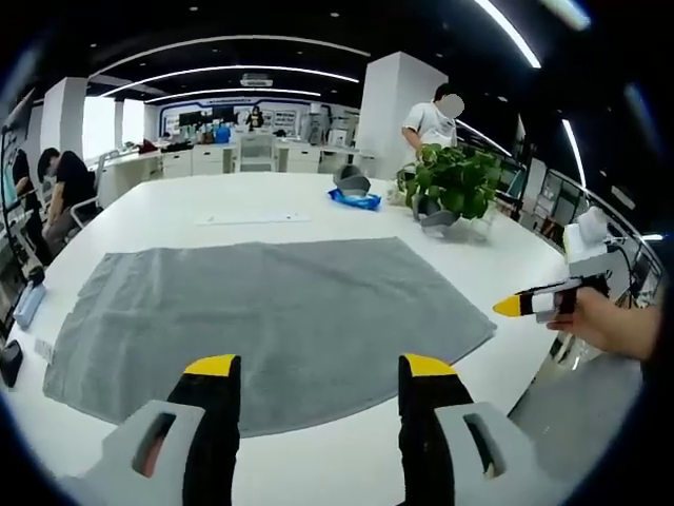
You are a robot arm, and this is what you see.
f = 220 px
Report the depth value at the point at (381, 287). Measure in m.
0.365 metres.
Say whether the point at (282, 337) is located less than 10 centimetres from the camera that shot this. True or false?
False.
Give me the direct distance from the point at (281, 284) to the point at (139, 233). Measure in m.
0.407 metres.
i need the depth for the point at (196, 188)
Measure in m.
0.720 metres.
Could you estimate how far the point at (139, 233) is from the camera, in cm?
39.5 centimetres.
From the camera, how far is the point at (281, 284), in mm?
337 millimetres.
